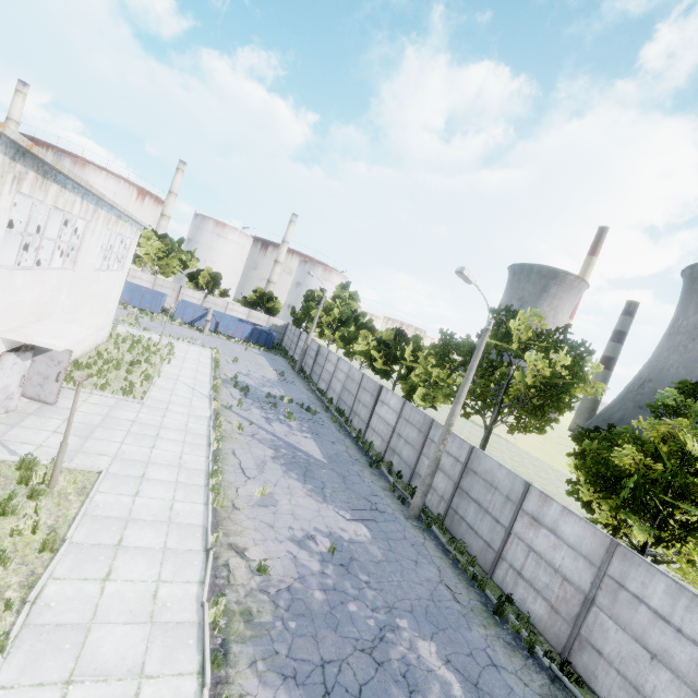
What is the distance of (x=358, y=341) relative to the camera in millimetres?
35844

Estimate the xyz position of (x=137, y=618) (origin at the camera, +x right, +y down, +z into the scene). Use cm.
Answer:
(-410, 524, 678)

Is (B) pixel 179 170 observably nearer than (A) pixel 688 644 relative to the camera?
No

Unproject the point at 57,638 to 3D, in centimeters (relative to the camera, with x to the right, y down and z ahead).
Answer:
(-500, 497, 598)

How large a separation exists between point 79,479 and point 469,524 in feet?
44.0

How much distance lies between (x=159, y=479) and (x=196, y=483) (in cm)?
114

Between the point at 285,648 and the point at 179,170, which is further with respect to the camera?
the point at 179,170

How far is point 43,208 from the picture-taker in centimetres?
2034

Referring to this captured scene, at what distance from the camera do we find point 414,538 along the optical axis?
13.3m

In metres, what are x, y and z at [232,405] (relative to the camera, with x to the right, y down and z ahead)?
(-6.72, 3.25, 20.20)

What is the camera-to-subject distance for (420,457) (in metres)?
17.6

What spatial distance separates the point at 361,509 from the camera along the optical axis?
13.9 m

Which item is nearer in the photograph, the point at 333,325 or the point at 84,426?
the point at 84,426

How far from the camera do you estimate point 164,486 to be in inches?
429

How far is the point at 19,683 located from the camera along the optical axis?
207 inches

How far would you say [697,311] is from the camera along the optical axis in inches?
2798

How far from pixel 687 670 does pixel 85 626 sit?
12.6 meters

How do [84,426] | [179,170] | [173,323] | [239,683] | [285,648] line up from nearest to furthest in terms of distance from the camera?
[239,683] < [285,648] < [84,426] < [173,323] < [179,170]

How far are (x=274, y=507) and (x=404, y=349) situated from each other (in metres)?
21.7

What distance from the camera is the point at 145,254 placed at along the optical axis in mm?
46031

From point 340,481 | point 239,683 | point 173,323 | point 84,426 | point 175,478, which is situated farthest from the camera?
point 173,323

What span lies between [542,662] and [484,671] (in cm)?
226

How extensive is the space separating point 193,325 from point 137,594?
120 feet
